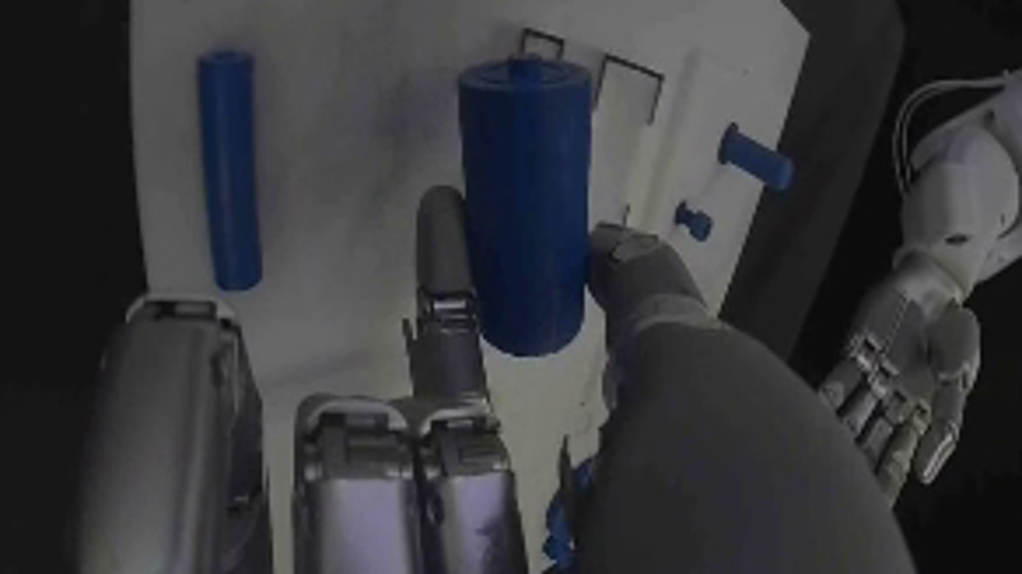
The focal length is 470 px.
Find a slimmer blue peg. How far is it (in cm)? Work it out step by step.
Location: (229, 162)
Opposite edges: (224, 50), (234, 291)
Apparent span = √((234 - 224)² + (291 - 50)²) = 241 px
True span ≈ 5.0 cm
Distance from the camera = focal length × true span / apparent span = 470 × 5.0 / 241 = 9.8 cm
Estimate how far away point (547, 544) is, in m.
0.357
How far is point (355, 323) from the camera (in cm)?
16.0
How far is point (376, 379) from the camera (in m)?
0.174
